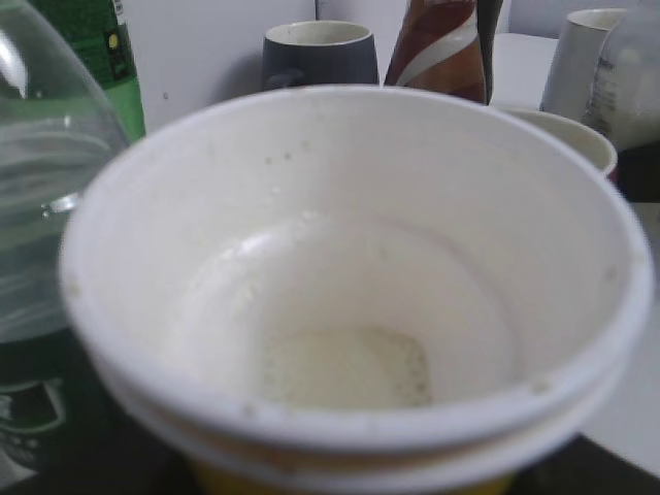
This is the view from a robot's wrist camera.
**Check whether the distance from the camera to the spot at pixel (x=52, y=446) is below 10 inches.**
yes

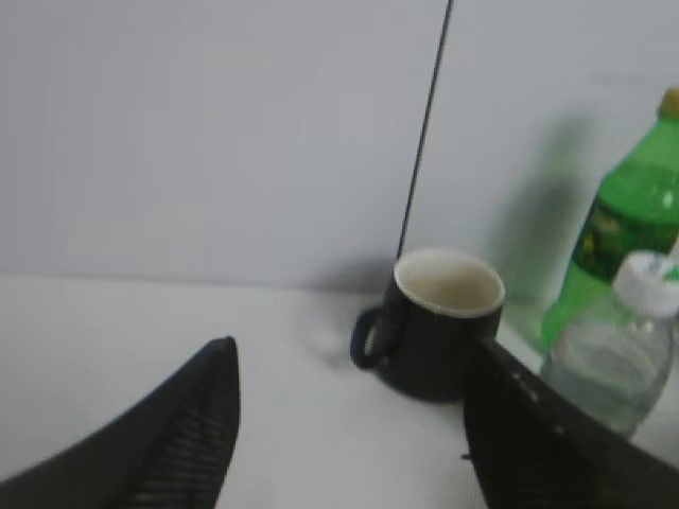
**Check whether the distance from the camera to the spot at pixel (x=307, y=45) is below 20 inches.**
yes

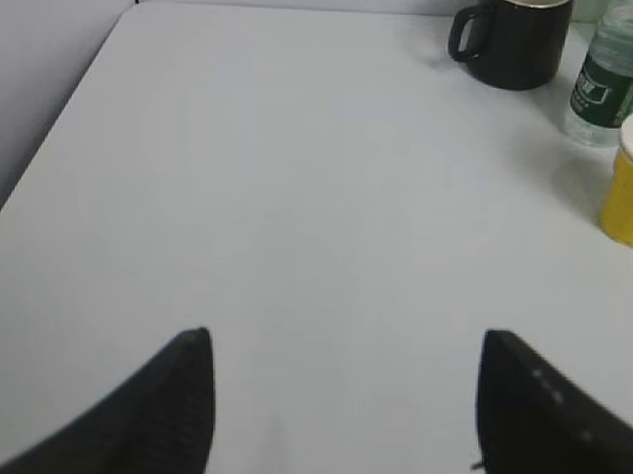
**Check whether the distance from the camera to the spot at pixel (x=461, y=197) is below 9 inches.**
no

